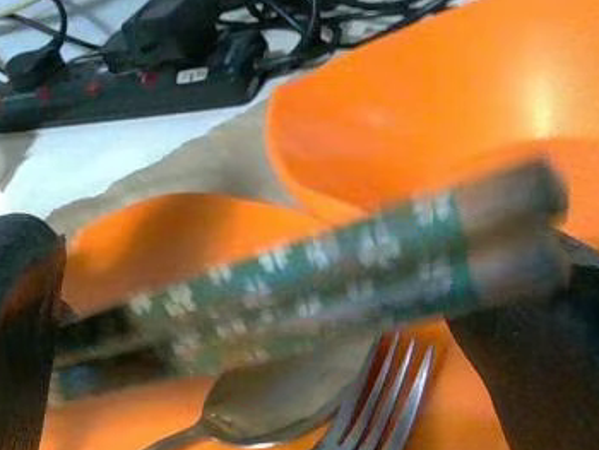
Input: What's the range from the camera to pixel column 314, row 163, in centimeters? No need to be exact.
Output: 27 cm
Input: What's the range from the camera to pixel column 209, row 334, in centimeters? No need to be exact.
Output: 8 cm
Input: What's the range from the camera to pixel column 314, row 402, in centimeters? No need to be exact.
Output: 21 cm
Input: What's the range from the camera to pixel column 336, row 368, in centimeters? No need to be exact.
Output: 22 cm
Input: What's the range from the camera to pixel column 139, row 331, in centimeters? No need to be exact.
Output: 9 cm
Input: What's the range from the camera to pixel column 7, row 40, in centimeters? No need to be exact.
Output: 62 cm
